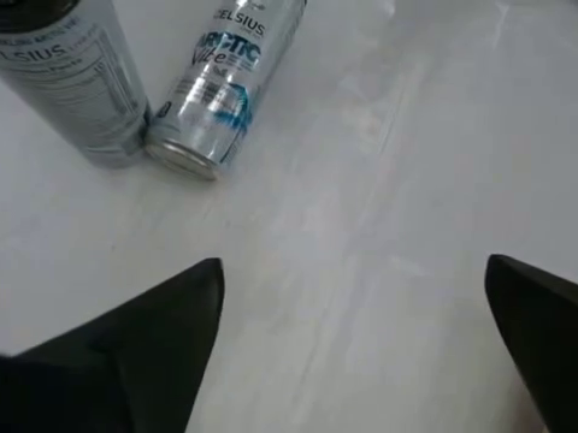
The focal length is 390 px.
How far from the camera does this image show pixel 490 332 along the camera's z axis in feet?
1.055

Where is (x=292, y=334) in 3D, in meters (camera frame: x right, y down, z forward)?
(0.003, 0.089, 0.293)

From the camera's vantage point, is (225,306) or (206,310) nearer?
(206,310)

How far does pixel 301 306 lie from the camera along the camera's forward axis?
29.8cm

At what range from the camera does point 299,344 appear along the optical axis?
293mm

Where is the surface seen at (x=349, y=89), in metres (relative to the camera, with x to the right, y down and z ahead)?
(0.054, -0.111, 0.339)

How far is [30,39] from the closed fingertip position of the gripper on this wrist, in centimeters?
13.8

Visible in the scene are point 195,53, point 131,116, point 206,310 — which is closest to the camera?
point 206,310

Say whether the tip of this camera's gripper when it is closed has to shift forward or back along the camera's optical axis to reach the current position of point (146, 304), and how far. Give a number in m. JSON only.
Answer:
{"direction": "back", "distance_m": 0.030}

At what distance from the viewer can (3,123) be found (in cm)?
28.5

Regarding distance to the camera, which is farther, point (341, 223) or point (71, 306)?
point (341, 223)

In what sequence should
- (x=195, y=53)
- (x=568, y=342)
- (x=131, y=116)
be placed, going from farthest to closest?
(x=195, y=53) → (x=131, y=116) → (x=568, y=342)

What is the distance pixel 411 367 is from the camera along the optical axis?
304 millimetres

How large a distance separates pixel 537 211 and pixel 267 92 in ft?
0.893

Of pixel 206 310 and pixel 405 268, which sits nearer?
pixel 206 310

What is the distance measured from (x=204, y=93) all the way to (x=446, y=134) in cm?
22.0

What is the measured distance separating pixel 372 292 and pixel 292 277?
0.067m

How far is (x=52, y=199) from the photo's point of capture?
0.924 feet

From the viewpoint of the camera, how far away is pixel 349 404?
11.44 inches

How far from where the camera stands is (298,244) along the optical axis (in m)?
0.306

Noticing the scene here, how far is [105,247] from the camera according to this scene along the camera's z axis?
28.2 centimetres

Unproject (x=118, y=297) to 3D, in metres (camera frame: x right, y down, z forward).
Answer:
(-0.117, 0.056, 0.278)

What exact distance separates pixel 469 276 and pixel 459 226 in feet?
0.143

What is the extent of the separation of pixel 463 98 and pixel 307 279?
228 millimetres

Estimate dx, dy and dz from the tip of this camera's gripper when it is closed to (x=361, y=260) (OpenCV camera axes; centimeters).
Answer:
(4.1, 1.7, 20.5)

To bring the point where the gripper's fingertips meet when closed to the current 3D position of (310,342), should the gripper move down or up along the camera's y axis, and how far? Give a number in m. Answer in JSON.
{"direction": "down", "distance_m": 0.076}
